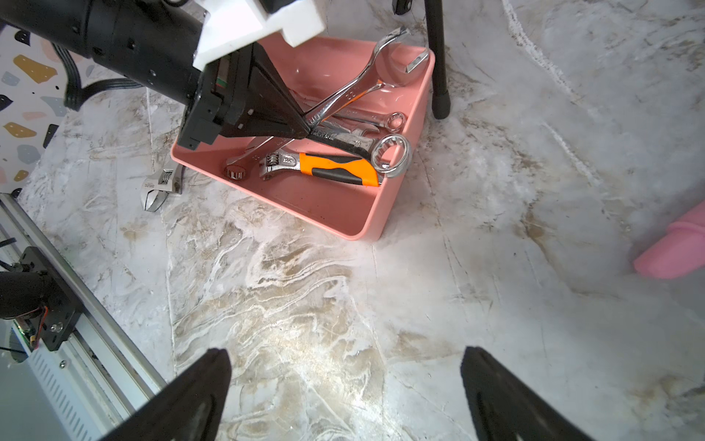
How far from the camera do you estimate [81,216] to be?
1.403 ft

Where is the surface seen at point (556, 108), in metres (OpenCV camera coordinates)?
(0.199, -0.098, 0.235)

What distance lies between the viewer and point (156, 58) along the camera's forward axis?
16.0 cm

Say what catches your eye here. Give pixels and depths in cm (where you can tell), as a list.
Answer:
- marble table (305, 305): 26.8 cm
- orange-handled adjustable wrench (335, 170): 27.3 cm
- storage box (331, 206): 28.0 cm
- bare steel adjustable wrench (160, 186): 36.1 cm
- pink cylinder (675, 252)

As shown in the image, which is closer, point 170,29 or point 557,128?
point 170,29

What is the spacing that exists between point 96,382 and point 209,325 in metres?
0.193

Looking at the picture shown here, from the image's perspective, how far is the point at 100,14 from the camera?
0.140 m

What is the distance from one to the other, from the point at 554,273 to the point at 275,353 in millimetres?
274

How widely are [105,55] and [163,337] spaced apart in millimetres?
300

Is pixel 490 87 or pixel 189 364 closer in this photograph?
pixel 490 87

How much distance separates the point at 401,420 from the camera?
0.217 meters

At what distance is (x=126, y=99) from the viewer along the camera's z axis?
46.4 centimetres

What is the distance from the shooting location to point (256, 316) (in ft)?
0.927

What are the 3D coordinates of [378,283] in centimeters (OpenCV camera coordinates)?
(3.1, 6.0, 25.0)

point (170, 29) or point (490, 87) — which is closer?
point (170, 29)

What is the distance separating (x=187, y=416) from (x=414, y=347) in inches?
7.74

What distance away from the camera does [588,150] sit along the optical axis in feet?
0.721

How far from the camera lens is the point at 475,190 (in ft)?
0.790
